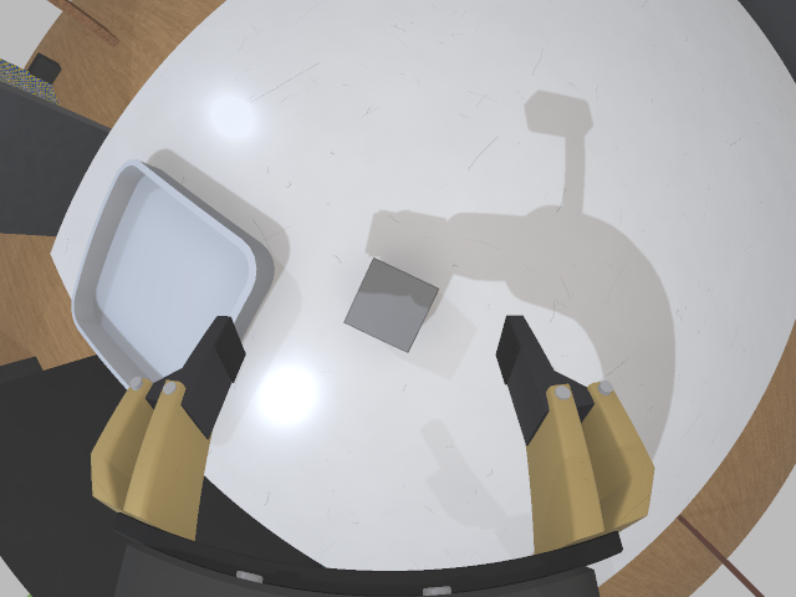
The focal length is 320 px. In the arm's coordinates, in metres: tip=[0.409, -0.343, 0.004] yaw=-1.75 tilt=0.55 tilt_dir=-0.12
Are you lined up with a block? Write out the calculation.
Block: at (391, 305)
Going straight down, the gripper lands at: (379, 313)
Gap right in the image: about 0.006 m
Gap up in the image: about 0.005 m
Image right, in the arm's axes = (cos(yaw), sin(yaw)) = (cos(-1.75), sin(-1.75)) = (-0.178, -0.984)
Image up, in the arm's axes = (-sin(yaw), cos(yaw)) = (0.984, -0.178)
Move = gap right * image right + gap up * image up = 0.006 * (-0.178, -0.984) + 0.005 * (0.984, -0.178) = (0.004, -0.007) m
New position = tip + move = (0.409, -0.343) + (0.004, -0.007) = (0.413, -0.350) m
Length of the move = sqrt(0.004^2 + (-0.007)^2) = 0.008 m
Lined up (within 0.02 m)? 0.008 < 0.02, so yes
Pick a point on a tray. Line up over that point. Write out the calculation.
Tray: at (162, 275)
Going straight down, the gripper lands at: (379, 313)
Gap right in the image: about -0.187 m
Gap up in the image: about 0.025 m
Image right, in the arm's axes = (cos(yaw), sin(yaw)) = (cos(-1.75), sin(-1.75)) = (-0.178, -0.984)
Image up, in the arm's axes = (-sin(yaw), cos(yaw)) = (0.984, -0.178)
Move = gap right * image right + gap up * image up = -0.187 * (-0.178, -0.984) + 0.025 * (0.984, -0.178) = (0.058, 0.180) m
New position = tip + move = (0.409, -0.343) + (0.058, 0.180) = (0.467, -0.163) m
Length of the move = sqrt(0.058^2 + 0.180^2) = 0.189 m
Already lined up (within 0.02 m)? 0.189 >= 0.02, so no
